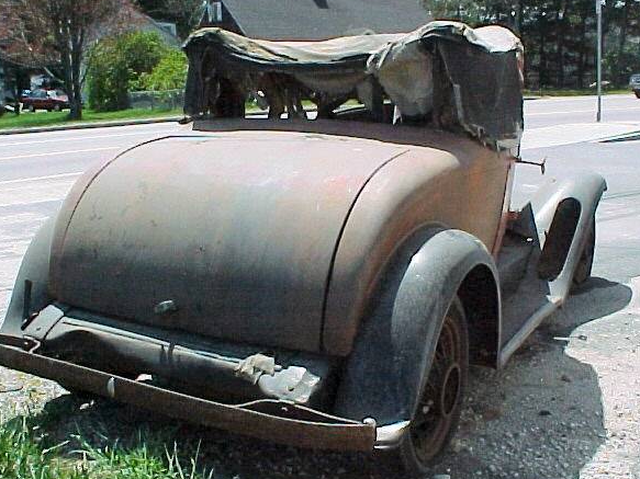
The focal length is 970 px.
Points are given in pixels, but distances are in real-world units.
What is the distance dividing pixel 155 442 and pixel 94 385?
353 millimetres

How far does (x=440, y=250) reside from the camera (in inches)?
154

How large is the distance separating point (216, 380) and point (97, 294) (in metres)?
0.75

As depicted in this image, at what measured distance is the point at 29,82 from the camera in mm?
55898

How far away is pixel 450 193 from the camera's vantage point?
434cm

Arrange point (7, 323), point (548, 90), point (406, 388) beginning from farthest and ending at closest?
point (548, 90) > point (7, 323) > point (406, 388)

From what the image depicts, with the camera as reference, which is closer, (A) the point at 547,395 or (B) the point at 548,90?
(A) the point at 547,395

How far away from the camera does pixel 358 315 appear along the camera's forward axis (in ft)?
12.0

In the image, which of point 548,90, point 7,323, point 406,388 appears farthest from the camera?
point 548,90

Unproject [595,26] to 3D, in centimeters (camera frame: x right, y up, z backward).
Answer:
(1586, 1226, -5586)

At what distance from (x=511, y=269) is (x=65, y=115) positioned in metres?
31.7

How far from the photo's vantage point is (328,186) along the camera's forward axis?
3.91 meters

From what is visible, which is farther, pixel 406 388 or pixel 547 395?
pixel 547 395

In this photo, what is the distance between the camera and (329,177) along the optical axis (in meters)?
3.98

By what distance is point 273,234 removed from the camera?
381 centimetres

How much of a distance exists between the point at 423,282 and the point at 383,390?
0.46 m

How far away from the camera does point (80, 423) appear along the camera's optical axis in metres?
4.40

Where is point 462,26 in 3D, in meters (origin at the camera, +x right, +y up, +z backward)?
(0.67, 1.00, -4.54)

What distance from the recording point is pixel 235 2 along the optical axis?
4335 centimetres

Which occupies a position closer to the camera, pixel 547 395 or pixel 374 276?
pixel 374 276

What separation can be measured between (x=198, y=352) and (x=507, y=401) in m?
1.81

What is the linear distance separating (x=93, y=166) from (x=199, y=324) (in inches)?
45.4

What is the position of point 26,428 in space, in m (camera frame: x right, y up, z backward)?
(-1.28, -0.82, -4.19)
